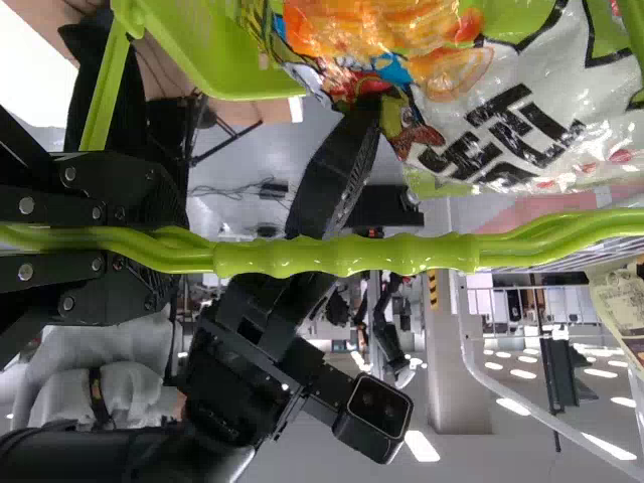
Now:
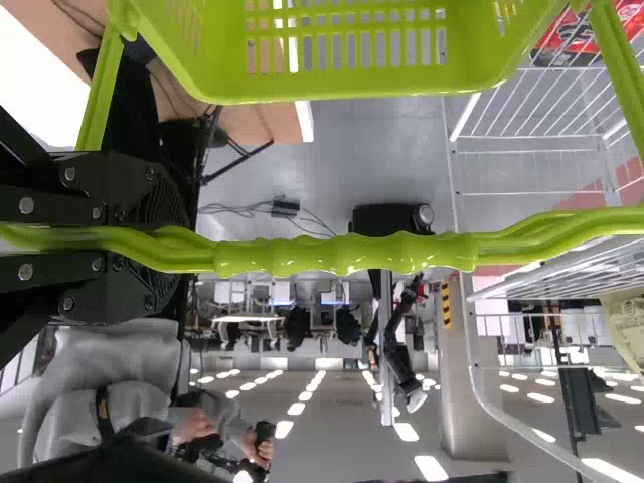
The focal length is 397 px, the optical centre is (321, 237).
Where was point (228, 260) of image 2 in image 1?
moved
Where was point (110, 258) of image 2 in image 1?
on the gripper
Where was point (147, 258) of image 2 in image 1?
on the gripper
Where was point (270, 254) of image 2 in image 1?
moved
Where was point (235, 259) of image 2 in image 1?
moved
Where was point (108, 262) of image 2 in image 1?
on the gripper
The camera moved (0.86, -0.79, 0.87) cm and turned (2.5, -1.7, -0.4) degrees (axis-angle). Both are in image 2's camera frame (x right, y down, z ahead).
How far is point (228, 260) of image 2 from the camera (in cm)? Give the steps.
Same point in image 1: it moved, so can't triangulate
Depth by eye ≈ 16.0 cm
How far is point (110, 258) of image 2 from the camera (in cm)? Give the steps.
Same point in image 1: it moves with the camera, so can't triangulate
Depth by eye ≈ 15.8 cm
